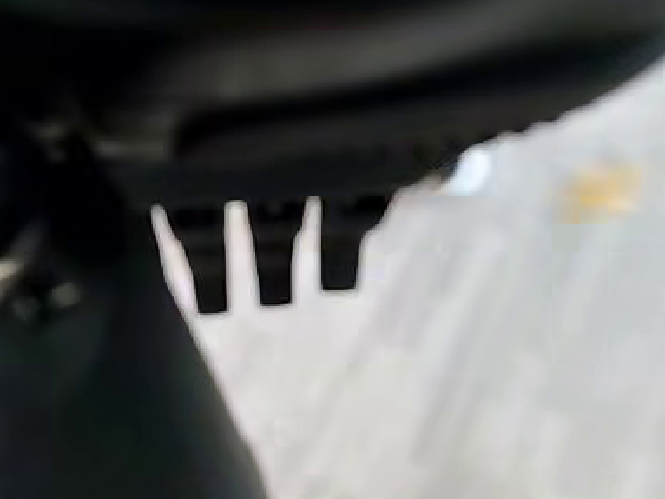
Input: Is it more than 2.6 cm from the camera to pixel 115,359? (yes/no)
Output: yes
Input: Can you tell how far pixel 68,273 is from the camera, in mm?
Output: 58 mm
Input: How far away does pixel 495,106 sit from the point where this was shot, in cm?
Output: 6.9 cm
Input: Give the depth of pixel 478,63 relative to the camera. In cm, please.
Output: 6.3 cm
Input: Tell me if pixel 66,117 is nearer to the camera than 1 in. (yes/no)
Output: no
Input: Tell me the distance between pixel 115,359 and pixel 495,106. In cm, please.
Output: 5.8 cm
